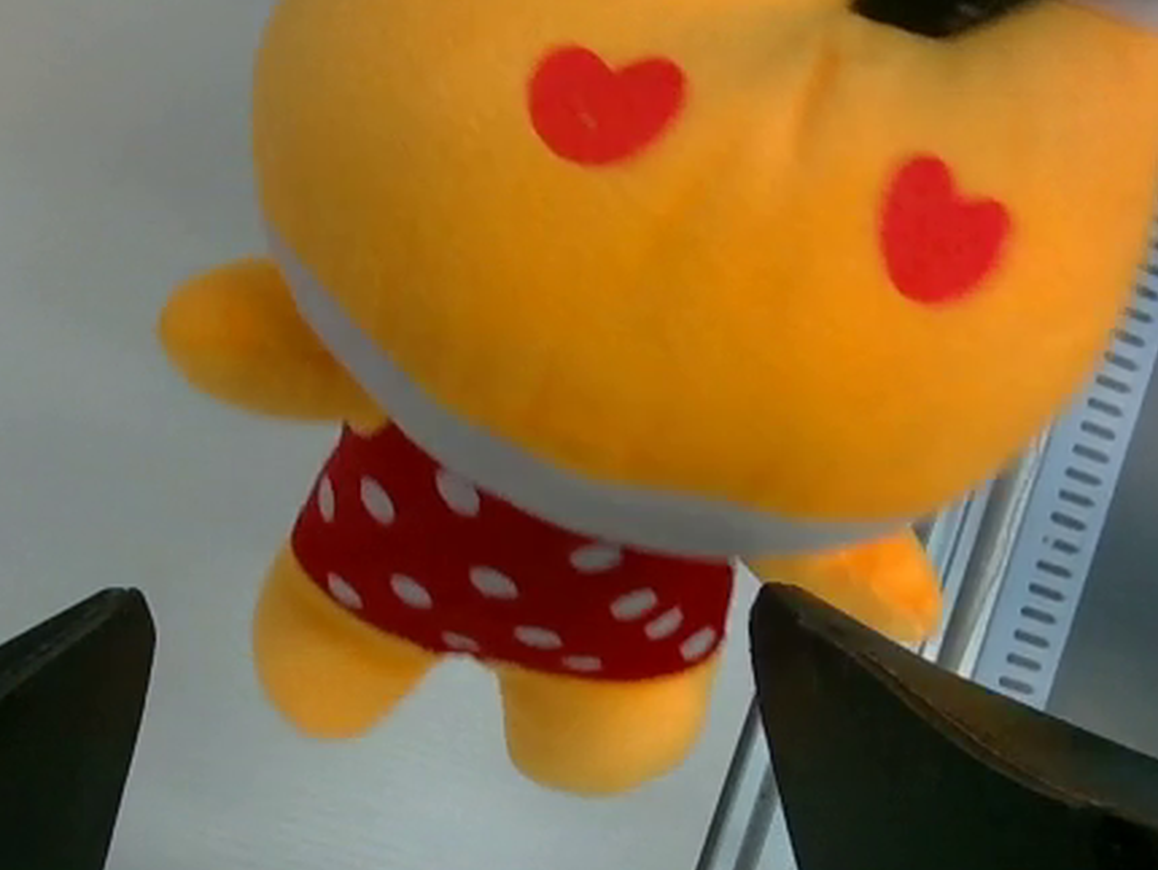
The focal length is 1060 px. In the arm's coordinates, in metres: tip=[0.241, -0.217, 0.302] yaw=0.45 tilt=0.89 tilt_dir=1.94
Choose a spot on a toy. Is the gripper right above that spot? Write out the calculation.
Toy: at (685, 262)
Spot straight below the gripper: (424, 587)
Error right in the image ≈ 0.020 m
Error up in the image ≈ 0.041 m
Image right, in the arm's axes = (cos(yaw), sin(yaw)) = (cos(0.45), sin(0.45)) = (0.900, 0.435)
Image up, in the arm's axes = (-sin(yaw), cos(yaw)) = (-0.435, 0.900)
Move = error right * image right + error up * image up = 0.020 * (0.900, 0.435) + 0.041 * (-0.435, 0.900) = (0.000, 0.046) m
New position = tip + move = (0.241, -0.217) + (0.000, 0.046) = (0.241, -0.171) m
Distance to move = sqrt(0.000^2 + 0.046^2) = 0.046 m
Lined up (within 0.02 m)? 0.046 >= 0.02, so no
